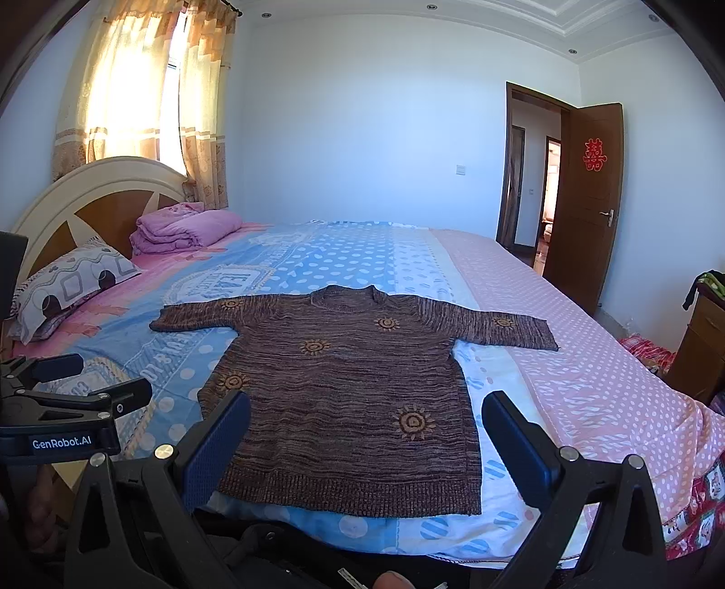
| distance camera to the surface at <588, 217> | 5.7 ft |
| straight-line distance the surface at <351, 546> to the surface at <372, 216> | 7.9 ft |
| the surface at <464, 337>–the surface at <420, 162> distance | 6.9 ft |
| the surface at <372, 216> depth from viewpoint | 7.7 ft |
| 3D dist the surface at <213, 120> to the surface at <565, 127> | 10.4 ft |
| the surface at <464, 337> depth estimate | 1.7 ft |
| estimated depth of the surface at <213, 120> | 4.7 ft |
